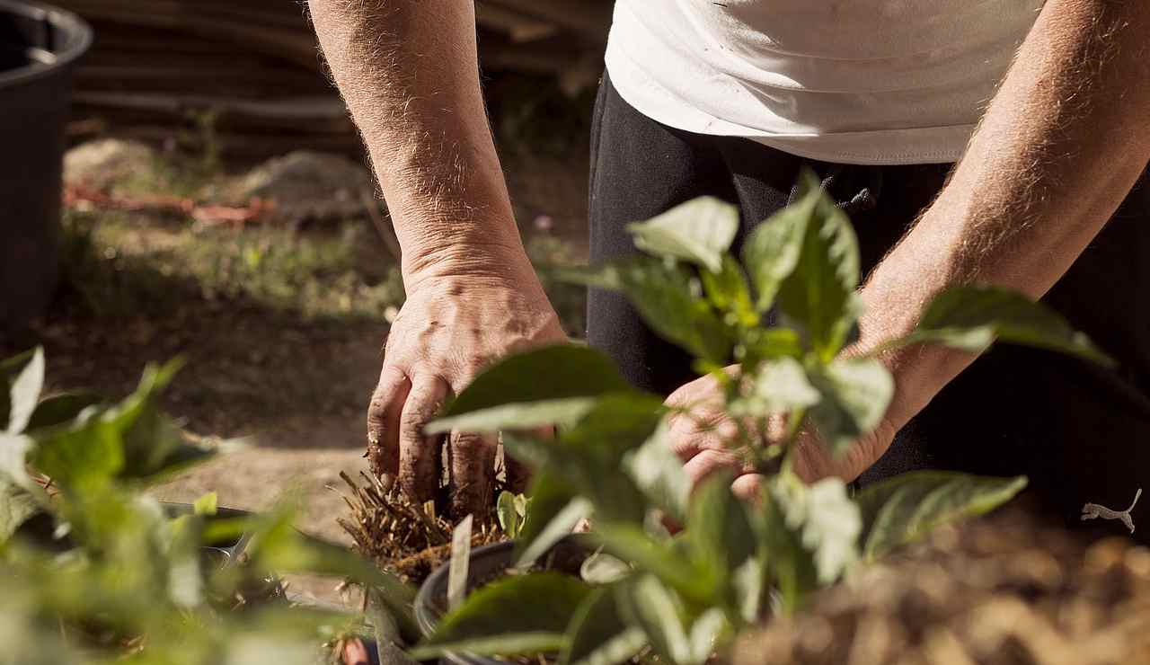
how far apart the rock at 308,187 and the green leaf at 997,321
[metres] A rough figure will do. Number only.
3.3

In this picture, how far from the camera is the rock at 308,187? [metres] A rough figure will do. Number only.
4.1

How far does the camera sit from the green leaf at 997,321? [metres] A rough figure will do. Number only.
0.9

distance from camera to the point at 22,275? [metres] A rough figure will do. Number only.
3.2

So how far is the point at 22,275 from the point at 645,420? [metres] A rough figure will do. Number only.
2.5

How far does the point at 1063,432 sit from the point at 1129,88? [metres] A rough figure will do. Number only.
0.4

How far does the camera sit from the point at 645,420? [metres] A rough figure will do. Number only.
0.9

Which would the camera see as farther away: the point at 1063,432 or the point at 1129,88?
point at 1063,432

